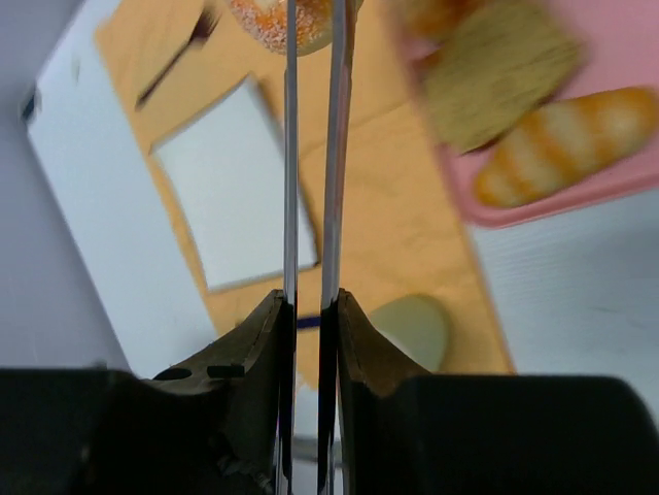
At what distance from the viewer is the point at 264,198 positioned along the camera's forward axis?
47.6 cm

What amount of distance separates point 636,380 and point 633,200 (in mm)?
144

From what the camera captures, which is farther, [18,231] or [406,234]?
[18,231]

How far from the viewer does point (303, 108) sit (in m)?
0.415

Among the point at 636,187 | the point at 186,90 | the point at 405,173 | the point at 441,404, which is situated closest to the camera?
the point at 441,404

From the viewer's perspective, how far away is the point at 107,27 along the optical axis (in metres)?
0.560

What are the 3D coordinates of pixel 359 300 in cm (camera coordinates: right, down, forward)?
(3.3, 5.2, 44.8)

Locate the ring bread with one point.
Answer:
(270,25)

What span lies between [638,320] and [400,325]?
181 mm

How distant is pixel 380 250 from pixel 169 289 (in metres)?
0.418

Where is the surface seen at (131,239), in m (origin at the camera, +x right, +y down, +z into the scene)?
(-0.345, -0.024, 0.697)

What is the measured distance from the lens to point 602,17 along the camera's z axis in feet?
0.866

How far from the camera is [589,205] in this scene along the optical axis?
30.1 centimetres

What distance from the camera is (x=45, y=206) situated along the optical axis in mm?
822

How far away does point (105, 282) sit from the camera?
0.804m

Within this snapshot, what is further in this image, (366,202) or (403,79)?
(366,202)

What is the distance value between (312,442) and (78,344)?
564 mm

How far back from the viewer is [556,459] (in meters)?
0.030
